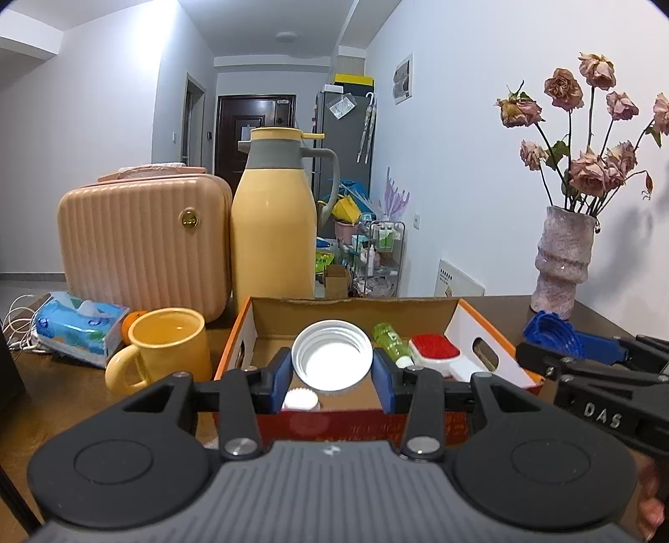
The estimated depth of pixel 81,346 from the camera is 30.8 centimetres.
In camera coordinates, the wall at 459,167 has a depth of 135.5 centimetres.
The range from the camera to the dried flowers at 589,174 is 33.5 centimetres.
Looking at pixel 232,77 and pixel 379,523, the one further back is pixel 232,77.
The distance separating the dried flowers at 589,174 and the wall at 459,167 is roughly 111.0 centimetres.
